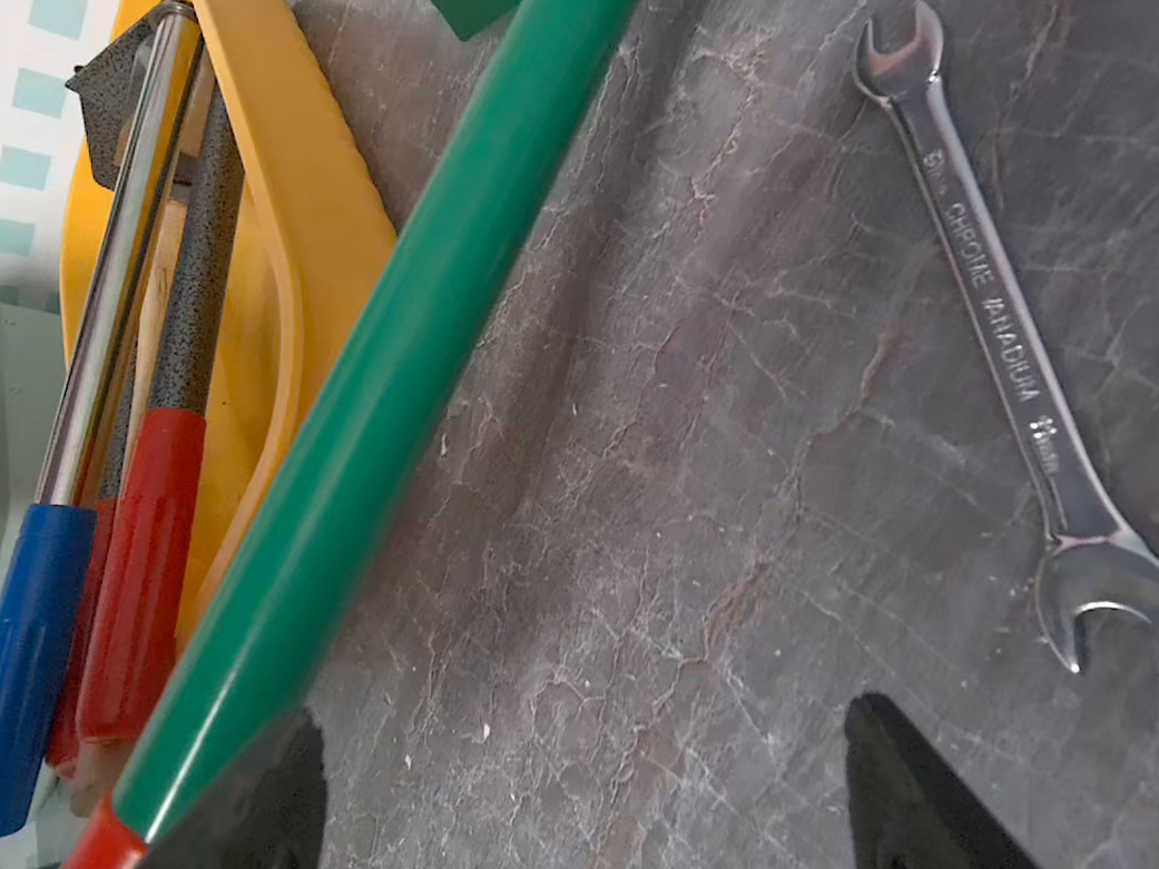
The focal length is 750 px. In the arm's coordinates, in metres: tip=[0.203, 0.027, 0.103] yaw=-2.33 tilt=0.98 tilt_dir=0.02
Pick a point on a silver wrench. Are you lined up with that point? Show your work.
Silver wrench: at (1018, 354)
Spot straight below the gripper: (910, 648)
Error right in the picture ≈ 0.027 m
Error up in the picture ≈ 0.057 m
Picture right, in the arm's axes = (cos(yaw), sin(yaw)) = (cos(-2.33), sin(-2.33)) = (-0.688, -0.725)
Picture up, in the arm's axes = (-sin(yaw), cos(yaw)) = (0.725, -0.688)
Move = error right × picture right + error up × picture up = 0.027 × (-0.688, -0.725) + 0.057 × (0.725, -0.688) = (0.023, -0.059) m
New position = tip + move = (0.203, 0.027) + (0.023, -0.059) = (0.226, -0.032) m
Distance to move = √(0.023² + (-0.059)²) = 0.063 m
Lined up (within 0.02 m)? 0.063 ≥ 0.02, so no
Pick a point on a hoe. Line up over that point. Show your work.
Hoe: at (452, 248)
Spot straight below the gripper: (910, 648)
Error right in the picture ≈ -0.044 m
Error up in the picture ≈ 0.074 m
Picture right, in the arm's axes = (cos(yaw), sin(yaw)) = (cos(-2.33), sin(-2.33)) = (-0.688, -0.725)
Picture up, in the arm's axes = (-sin(yaw), cos(yaw)) = (0.725, -0.688)
Move = error right × picture right + error up × picture up = -0.044 × (-0.688, -0.725) + 0.074 × (0.725, -0.688) = (0.084, -0.019) m
New position = tip + move = (0.203, 0.027) + (0.084, -0.019) = (0.287, 0.008) m
Distance to move = √(0.084² + (-0.019)²) = 0.086 m
Lined up already (within 0.02 m)? 0.086 ≥ 0.02, so no
